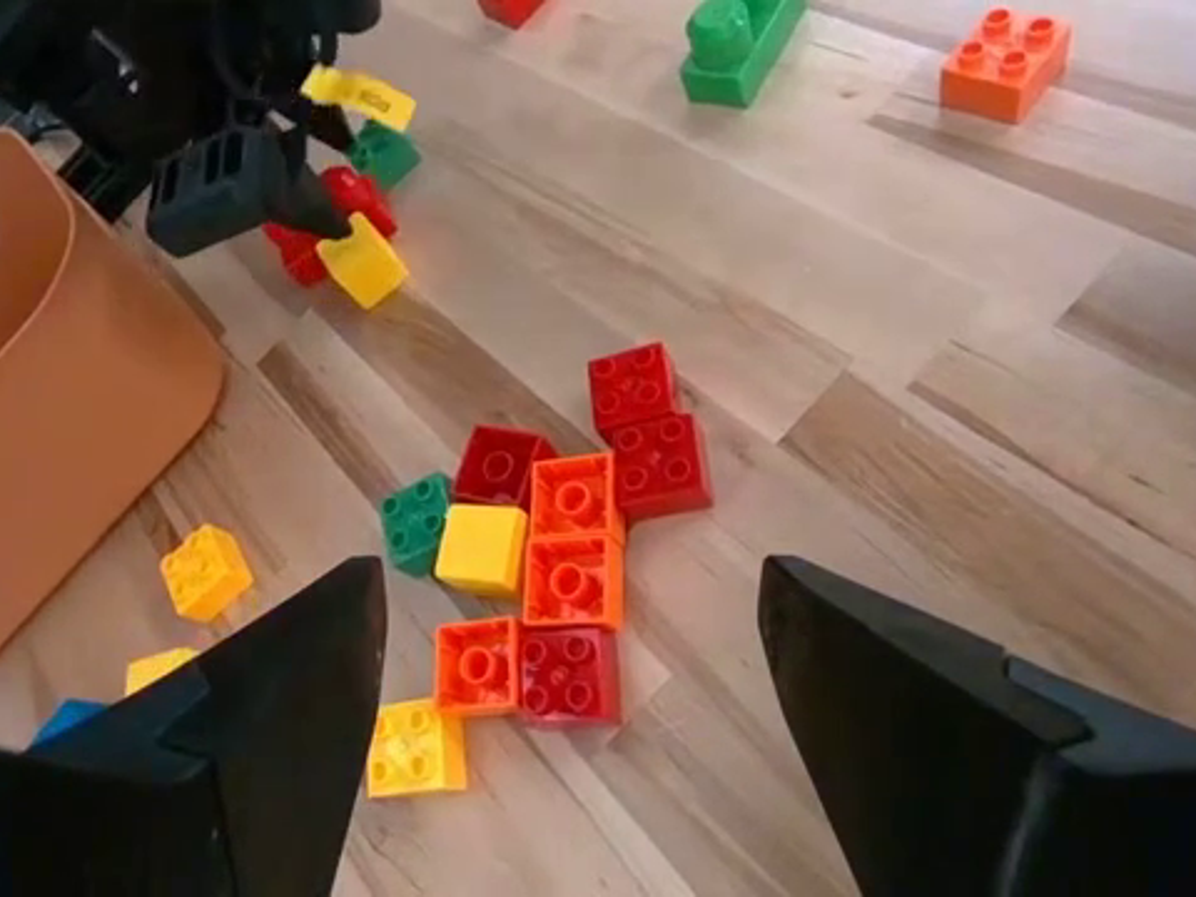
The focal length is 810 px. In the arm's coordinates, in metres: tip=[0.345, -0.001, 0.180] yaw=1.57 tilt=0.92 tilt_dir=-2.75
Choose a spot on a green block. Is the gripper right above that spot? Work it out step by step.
Green block: pixel (417, 507)
Going straight down, the gripper lands at: (801, 744)
Offset right in the image ≈ -0.133 m
Offset up in the image ≈ 0.098 m
Image right, in the arm's axes = (cos(yaw), sin(yaw)) = (cos(1.57), sin(1.57)) = (0.001, 1.000)
Image up, in the arm's axes = (-sin(yaw), cos(yaw)) = (-1.000, 0.001)
Move = offset right × image right + offset up × image up = -0.133 × (0.001, 1.000) + 0.098 × (-1.000, 0.001) = (-0.098, -0.133) m
New position = tip + move = (0.345, -0.001) + (-0.098, -0.133) = (0.247, -0.134) m
Length of the move = √((-0.098)² + (-0.133)²) = 0.165 m
Lined up (within 0.02 m)? 0.165 ≥ 0.02, so no
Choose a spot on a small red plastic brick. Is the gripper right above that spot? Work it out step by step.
Small red plastic brick: pixel (566, 656)
Going straight down, the gripper lands at: (801, 744)
Offset right in the image ≈ -0.070 m
Offset up in the image ≈ 0.031 m
Image right, in the arm's axes = (cos(yaw), sin(yaw)) = (cos(1.57), sin(1.57)) = (0.001, 1.000)
Image up, in the arm's axes = (-sin(yaw), cos(yaw)) = (-1.000, 0.001)
Move = offset right × image right + offset up × image up = -0.070 × (0.001, 1.000) + 0.031 × (-1.000, 0.001) = (-0.031, -0.070) m
New position = tip + move = (0.345, -0.001) + (-0.031, -0.070) = (0.314, -0.071) m
Length of the move = √((-0.031)² + (-0.070)²) = 0.077 m
Lined up (within 0.02 m)? 0.077 ≥ 0.02, so no
